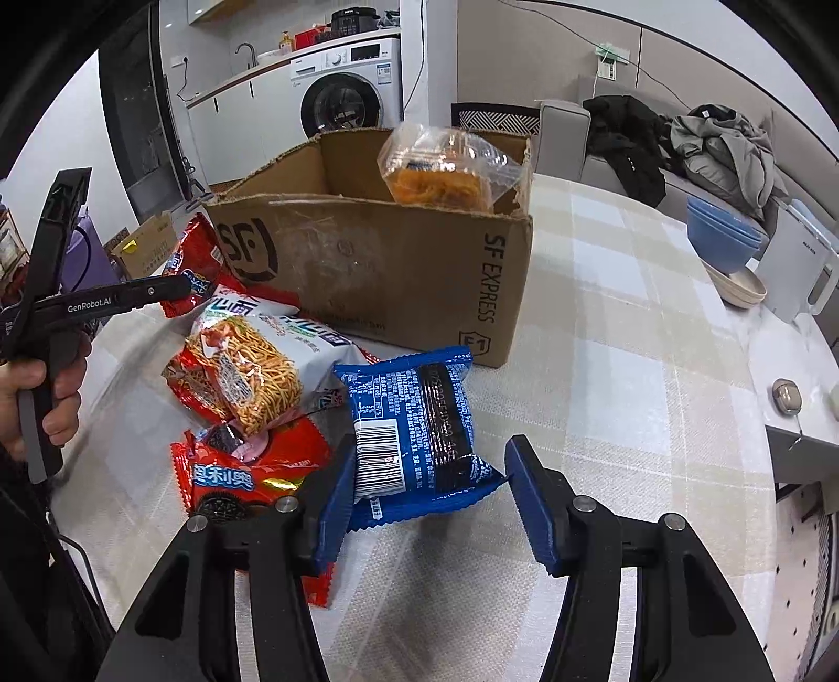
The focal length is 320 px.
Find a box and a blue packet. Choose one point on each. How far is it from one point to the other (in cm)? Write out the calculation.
Box: at (315, 223), depth ~ 15.5 cm
Blue packet: at (418, 465), depth ~ 10.9 cm
Gap across the image ~ 12.6 cm
Depth gap = 15.5 - 10.9 = 4.6 cm
Total distance = sqrt(gap across the image**2 + depth gap**2) = sqrt(12.6**2 + 4.6**2) = 13.4 cm
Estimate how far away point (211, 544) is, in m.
0.06
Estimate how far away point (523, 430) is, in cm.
18.4
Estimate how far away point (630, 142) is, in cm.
94.5
